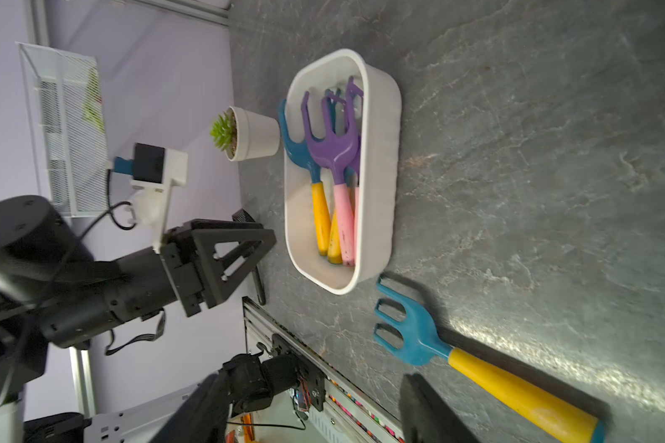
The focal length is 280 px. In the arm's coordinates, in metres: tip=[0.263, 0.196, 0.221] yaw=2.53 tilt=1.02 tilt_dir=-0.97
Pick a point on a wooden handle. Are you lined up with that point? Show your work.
Wooden handle: pixel (556, 416)
Where the gripper would land, going straight down: (554, 279)
Gap right in the picture: about 0.017 m
Gap up in the picture: about -0.085 m
Picture right, in the arm's axes = (cos(yaw), sin(yaw)) = (cos(2.53), sin(2.53)) = (-0.819, 0.574)
Picture up, in the arm's axes = (-sin(yaw), cos(yaw)) = (-0.574, -0.819)
Move = gap right * picture right + gap up * picture up = 0.017 * (-0.819, 0.574) + (-0.085) * (-0.574, -0.819) = (0.035, 0.079) m
Target = tip + move = (0.263, 0.196) + (0.035, 0.079) = (0.298, 0.275) m
Length of the move = sqrt(0.035^2 + 0.079^2) = 0.086 m
Lined up (within 0.02 m)? 0.086 >= 0.02, so no
